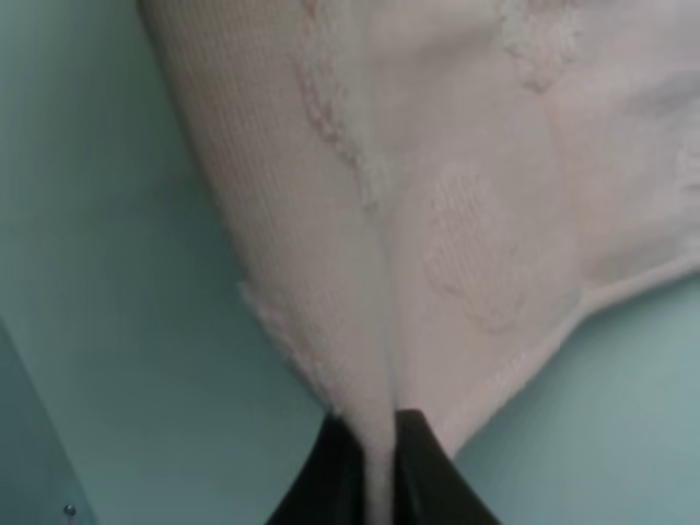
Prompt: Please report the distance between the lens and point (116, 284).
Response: Estimated at 208 mm.

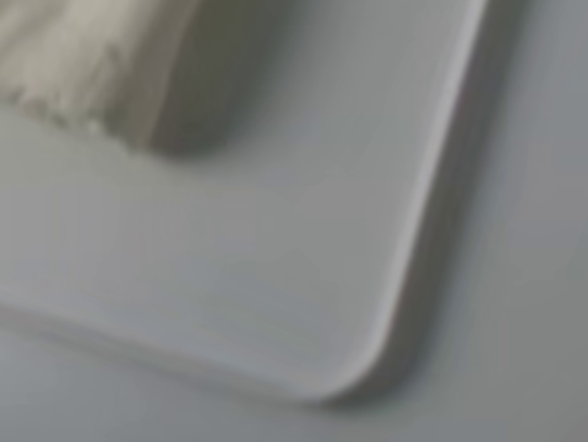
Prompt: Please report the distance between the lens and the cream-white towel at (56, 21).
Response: Estimated at 362 mm.

